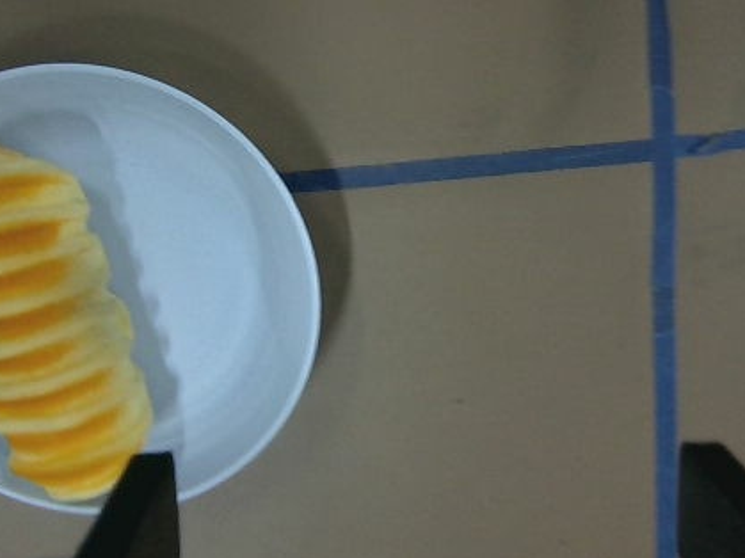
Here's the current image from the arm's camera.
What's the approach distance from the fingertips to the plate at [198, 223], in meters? 0.208 m more.
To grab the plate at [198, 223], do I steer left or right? Pretty sure it's left.
